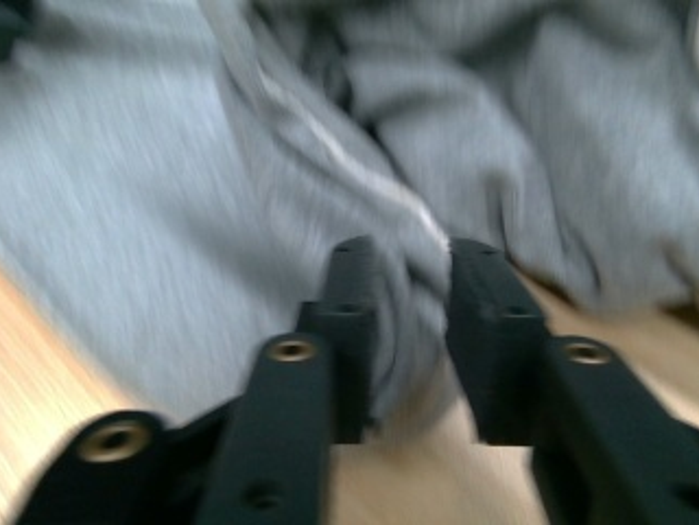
Of the spot at (186, 62) and the garment at (588, 130), the one farther from the camera is the spot at (186, 62).
The spot at (538, 178) lies at roughly 16.1 cm from the camera.
Measured in 3D, the distance from the garment at (588, 130) to the spot at (29, 230) is 19.4 cm.
The scene depth at the spot at (405, 36) is 17.9 cm.
Measured from the camera, the spot at (599, 108) is 15.7 cm away.
From the viewpoint of this photo, the spot at (634, 324) is 14.3 cm away.
The picture puts the spot at (693, 313) at a depth of 14.5 cm.
